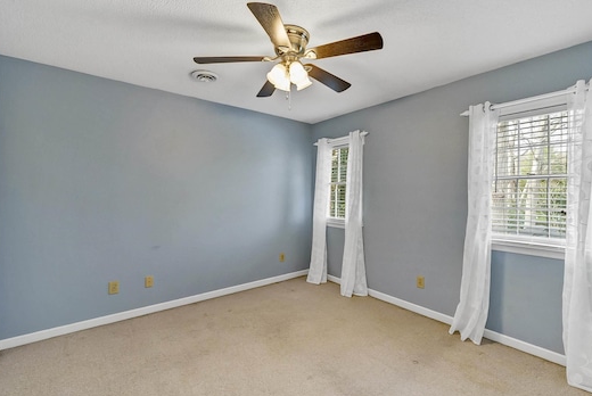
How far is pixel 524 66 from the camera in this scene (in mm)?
2311

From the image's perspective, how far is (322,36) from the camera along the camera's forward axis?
206 centimetres

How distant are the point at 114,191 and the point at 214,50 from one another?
5.78 feet

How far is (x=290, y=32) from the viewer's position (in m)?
1.90

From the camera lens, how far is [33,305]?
2675 mm

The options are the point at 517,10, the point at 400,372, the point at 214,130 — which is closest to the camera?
the point at 517,10

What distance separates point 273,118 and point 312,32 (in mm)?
2215

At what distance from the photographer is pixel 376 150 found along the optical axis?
360 cm

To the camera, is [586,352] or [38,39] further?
[38,39]

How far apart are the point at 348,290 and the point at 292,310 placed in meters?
0.82

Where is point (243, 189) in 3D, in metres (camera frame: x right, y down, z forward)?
(-0.68, -0.11, 3.93)

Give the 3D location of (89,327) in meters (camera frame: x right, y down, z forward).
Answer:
(-1.93, 1.22, 2.90)

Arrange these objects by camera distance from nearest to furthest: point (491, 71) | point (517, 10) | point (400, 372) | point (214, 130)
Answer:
point (517, 10) < point (400, 372) < point (491, 71) < point (214, 130)

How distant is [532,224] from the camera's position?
2.29m

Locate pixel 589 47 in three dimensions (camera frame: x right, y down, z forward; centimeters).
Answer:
(214, -110, 198)

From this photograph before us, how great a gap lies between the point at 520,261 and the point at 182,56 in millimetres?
3278

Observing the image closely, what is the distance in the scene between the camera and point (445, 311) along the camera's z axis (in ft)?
9.36

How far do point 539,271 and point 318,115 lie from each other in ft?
10.1

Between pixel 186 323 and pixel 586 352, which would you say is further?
pixel 186 323

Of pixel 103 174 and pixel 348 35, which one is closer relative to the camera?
pixel 348 35

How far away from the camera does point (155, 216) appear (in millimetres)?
3308

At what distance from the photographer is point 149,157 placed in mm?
3252

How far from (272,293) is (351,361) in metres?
1.72
